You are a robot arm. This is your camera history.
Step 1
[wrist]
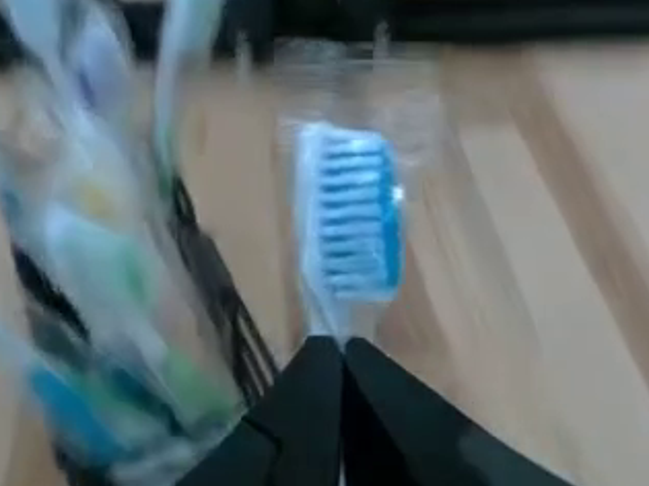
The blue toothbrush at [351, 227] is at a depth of 0.136 m.
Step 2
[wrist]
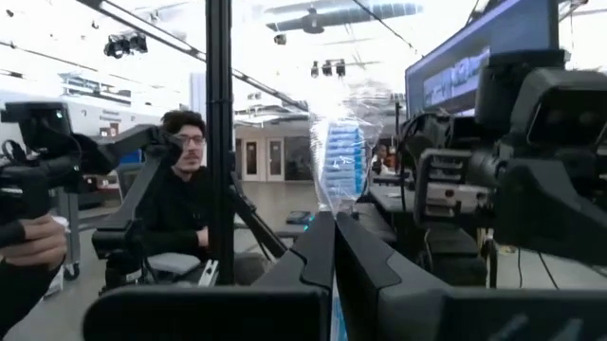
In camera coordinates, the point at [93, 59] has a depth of 4.275 m.
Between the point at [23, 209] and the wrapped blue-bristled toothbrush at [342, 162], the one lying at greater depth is the point at [23, 209].
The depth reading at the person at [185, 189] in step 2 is 1.077 m.
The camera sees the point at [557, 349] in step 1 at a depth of 0.345 m.
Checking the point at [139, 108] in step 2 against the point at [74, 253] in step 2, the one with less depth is the point at [74, 253] in step 2.
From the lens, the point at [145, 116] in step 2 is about 4.733 m away.
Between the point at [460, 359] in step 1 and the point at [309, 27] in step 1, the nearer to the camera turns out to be the point at [460, 359] in step 1.
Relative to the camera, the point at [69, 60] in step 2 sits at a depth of 4.139 m.
